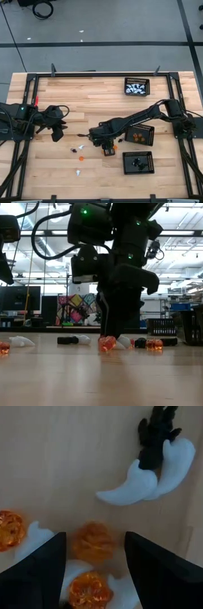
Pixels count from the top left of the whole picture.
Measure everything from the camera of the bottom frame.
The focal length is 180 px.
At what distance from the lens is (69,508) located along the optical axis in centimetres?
10.7

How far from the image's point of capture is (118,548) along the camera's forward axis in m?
0.113

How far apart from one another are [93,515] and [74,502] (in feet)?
0.045

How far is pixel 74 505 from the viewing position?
0.107 metres

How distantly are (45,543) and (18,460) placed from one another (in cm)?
5.2

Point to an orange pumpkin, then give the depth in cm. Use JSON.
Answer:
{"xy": [92, 541], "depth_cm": 10.5}

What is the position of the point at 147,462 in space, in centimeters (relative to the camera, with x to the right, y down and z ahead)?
(2.3, -2.3, 9.9)

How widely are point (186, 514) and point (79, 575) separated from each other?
0.237ft

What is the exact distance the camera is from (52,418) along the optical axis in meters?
0.101

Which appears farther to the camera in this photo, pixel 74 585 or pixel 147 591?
pixel 74 585

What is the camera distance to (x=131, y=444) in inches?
4.20

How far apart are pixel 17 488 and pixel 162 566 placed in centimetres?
8.5

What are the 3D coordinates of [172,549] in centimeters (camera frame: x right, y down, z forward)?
(4.2, 2.5, 11.6)

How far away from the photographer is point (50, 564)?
0.069 m

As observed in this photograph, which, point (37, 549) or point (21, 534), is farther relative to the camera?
point (21, 534)

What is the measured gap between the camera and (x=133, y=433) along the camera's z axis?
0.348 ft

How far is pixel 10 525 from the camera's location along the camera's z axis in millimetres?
97
